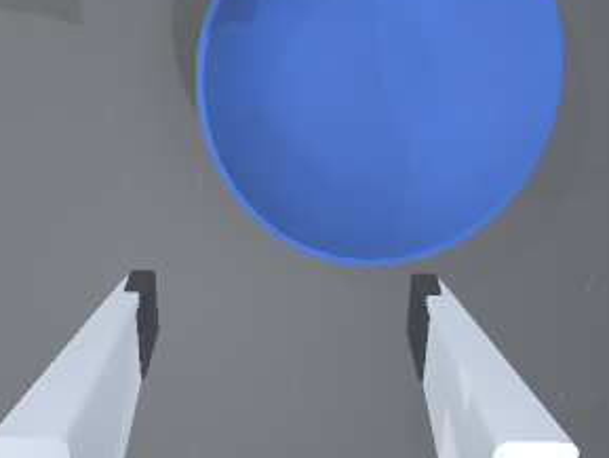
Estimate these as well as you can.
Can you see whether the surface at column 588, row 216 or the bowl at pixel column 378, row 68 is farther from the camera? the surface at column 588, row 216
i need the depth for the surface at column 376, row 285 ~0.346 metres
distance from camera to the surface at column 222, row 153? ~0.268 metres
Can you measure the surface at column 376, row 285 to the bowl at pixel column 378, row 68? ~0.107 metres
